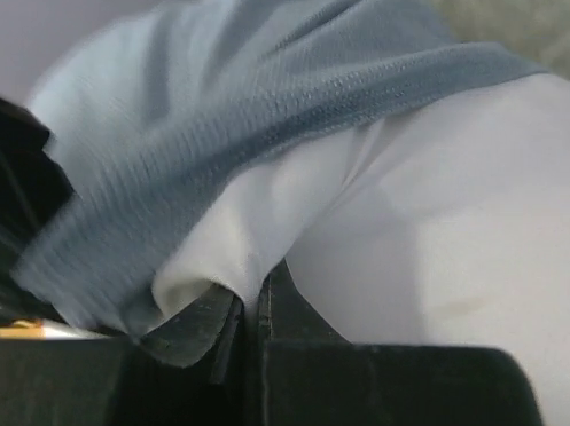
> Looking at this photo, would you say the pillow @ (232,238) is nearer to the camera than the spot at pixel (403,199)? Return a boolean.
True
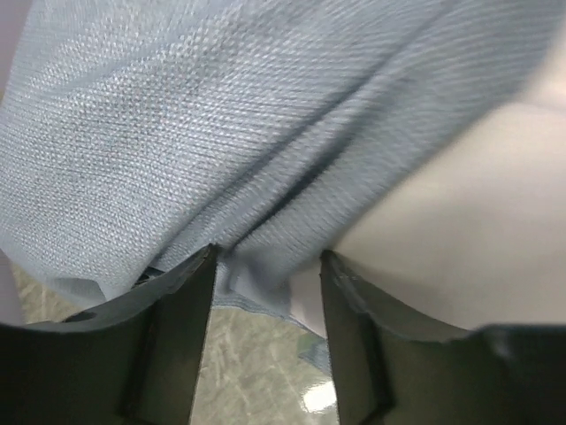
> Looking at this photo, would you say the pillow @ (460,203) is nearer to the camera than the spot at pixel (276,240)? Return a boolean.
True
